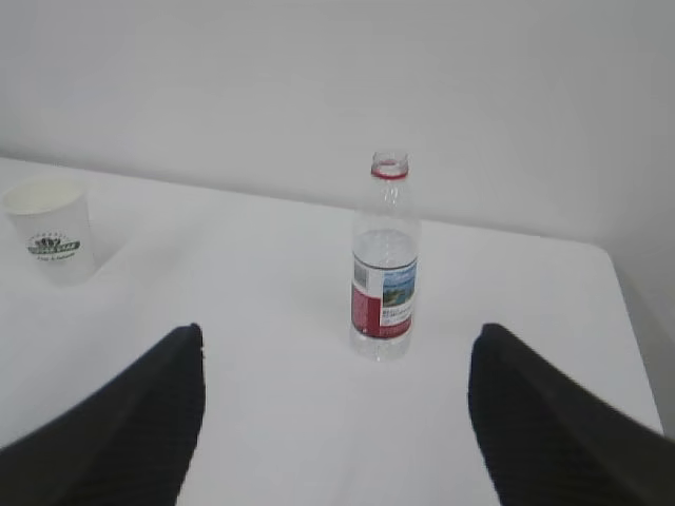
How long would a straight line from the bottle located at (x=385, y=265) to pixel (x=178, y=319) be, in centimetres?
about 25.7 centimetres
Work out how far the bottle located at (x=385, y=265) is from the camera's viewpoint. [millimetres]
about 459 millimetres
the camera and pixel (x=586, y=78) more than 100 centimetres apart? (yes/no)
no
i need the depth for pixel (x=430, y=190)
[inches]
about 29.1 inches
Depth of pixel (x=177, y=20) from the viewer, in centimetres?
about 69.2 centimetres
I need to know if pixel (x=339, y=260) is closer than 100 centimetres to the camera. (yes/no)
yes
